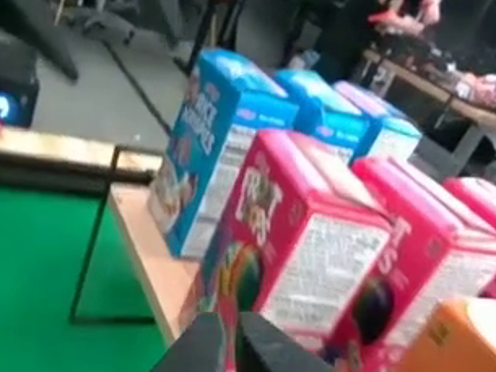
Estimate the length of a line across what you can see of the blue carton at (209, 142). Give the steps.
Real span ≈ 12.7 cm
Opposite edges: (156, 221), (259, 69)
Apparent span = sqrt((259 - 156)^2 + (221 - 69)^2) = 184 px
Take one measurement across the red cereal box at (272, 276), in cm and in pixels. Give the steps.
Real span ≈ 7.2 cm
Opposite edges: (210, 245), (341, 311)
Apparent span = sqrt((341 - 210)^2 + (311 - 245)^2) = 147 px
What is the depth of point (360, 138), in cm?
35.1
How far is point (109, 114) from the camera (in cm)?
304.8
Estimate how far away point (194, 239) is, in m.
0.35
